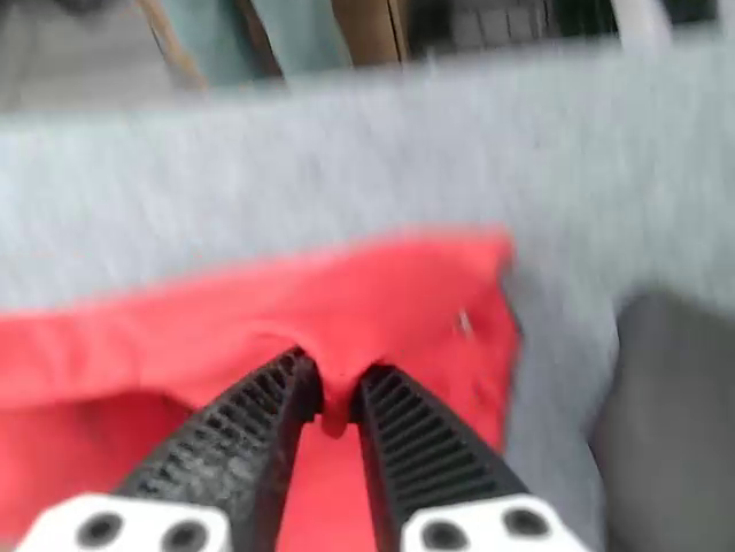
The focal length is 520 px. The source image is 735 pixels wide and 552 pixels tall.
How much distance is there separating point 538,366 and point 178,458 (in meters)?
0.221

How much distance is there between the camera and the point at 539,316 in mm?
278

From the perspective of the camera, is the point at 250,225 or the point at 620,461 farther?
the point at 250,225

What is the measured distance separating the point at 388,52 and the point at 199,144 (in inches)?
36.33

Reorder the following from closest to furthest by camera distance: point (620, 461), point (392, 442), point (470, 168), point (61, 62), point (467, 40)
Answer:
point (392, 442), point (620, 461), point (470, 168), point (467, 40), point (61, 62)

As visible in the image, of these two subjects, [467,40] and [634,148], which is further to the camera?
[467,40]

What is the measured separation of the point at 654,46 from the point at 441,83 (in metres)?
0.122

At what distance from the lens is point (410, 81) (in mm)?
334

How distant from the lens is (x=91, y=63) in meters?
1.440

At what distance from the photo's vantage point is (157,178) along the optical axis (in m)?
0.359

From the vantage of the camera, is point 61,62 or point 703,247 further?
point 61,62

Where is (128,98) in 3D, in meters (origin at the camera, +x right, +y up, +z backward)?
(-0.608, 0.449, -1.362)

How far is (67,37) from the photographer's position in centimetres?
149.6

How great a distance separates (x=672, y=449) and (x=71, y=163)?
1.347 feet

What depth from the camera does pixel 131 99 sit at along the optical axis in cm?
135.9

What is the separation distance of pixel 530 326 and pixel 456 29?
1092mm

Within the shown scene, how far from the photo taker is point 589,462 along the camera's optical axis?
0.254 m

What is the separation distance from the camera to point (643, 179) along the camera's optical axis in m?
0.284

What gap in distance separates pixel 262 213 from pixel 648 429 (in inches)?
9.53

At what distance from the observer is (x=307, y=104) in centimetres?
34.7

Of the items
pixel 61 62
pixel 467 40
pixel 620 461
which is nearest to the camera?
pixel 620 461

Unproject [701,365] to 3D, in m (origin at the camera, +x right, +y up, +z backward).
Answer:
(0.154, -0.043, -0.239)

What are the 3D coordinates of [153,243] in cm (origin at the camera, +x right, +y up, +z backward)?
(-13.8, 1.9, -34.6)
